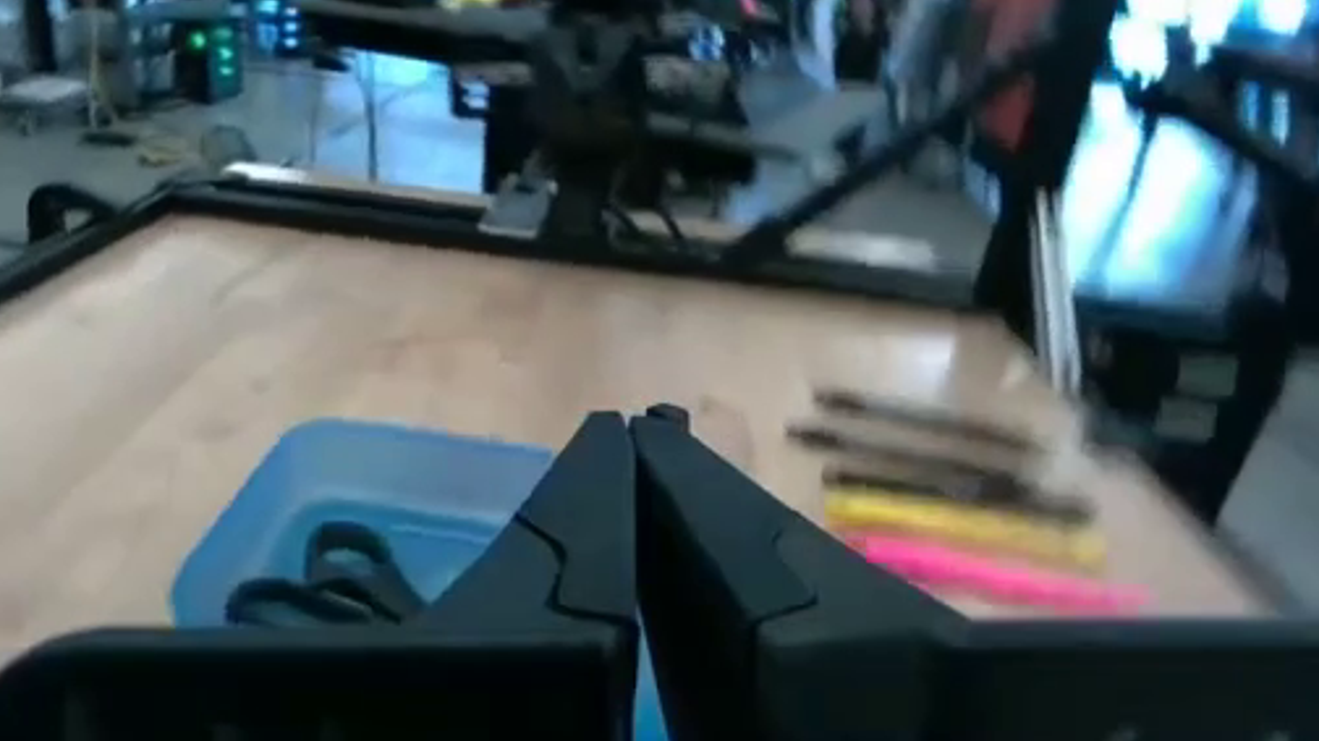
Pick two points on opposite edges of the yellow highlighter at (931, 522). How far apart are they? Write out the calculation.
True span ≈ 14.4 cm
Opposite edges: (825, 505), (1104, 550)
Span in pixels = √((1104 - 825)² + (550 - 505)²) = 283 px
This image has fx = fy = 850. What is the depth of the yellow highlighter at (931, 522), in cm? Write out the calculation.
Depth = focal length × true span / span in pixels = 850 × 14.4 / 283 = 43.3 cm
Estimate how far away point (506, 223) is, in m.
0.760
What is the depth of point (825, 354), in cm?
61.5
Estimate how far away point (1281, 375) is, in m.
0.707
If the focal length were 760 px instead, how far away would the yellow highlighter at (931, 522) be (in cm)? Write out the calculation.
Depth = focal length × true span / span in pixels = 760 × 14.4 / 283 = 38.7 cm
